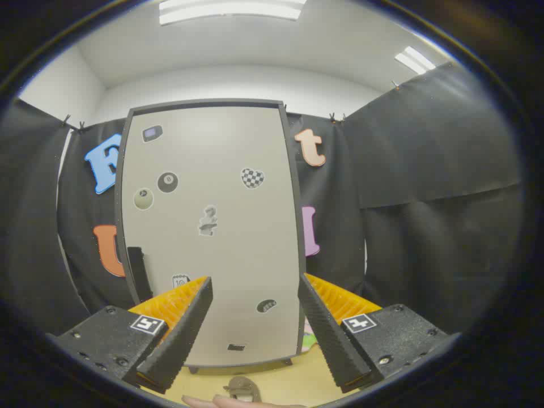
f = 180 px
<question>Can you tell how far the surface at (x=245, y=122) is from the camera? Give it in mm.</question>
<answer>377 millimeters</answer>
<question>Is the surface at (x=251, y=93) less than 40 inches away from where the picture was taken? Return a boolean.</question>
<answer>False</answer>
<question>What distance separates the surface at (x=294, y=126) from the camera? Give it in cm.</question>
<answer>99.7 centimeters</answer>
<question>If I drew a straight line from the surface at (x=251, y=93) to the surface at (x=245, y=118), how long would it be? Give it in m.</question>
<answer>1.221 meters</answer>
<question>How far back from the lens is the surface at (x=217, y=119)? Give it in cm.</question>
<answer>36.0 centimeters</answer>
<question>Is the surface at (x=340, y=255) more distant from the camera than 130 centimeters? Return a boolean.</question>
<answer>False</answer>
